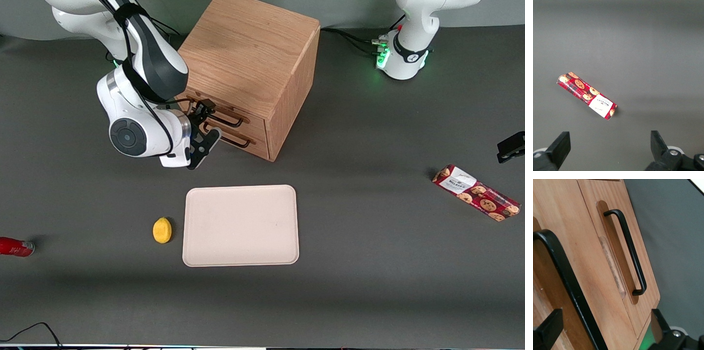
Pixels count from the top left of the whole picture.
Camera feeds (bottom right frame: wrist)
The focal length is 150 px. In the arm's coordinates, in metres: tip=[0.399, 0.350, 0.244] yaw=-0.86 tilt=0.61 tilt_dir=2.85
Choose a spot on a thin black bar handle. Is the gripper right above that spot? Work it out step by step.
Thin black bar handle: pixel (562, 272)
Spot straight below the gripper: (666, 241)
Error right in the picture ≈ -0.035 m
Error up in the picture ≈ 0.044 m (measured in the arm's xy plane; from this camera angle, the point appears below the landing spot)
Picture right, in the arm's axes = (cos(yaw), sin(yaw)) = (cos(-0.86), sin(-0.86)) = (0.652, -0.758)
Picture up, in the arm's axes = (-sin(yaw), cos(yaw)) = (0.758, 0.652)
Move = error right * picture right + error up * picture up = -0.035 * (0.652, -0.758) + 0.044 * (0.758, 0.652) = (0.011, 0.055) m
Goal = tip + move = (0.399, 0.350) + (0.011, 0.055) = (0.410, 0.405) m
Length of the move = sqrt(0.011^2 + 0.055^2) = 0.056 m
Lined up (within 0.02 m)? 0.056 >= 0.02, so no
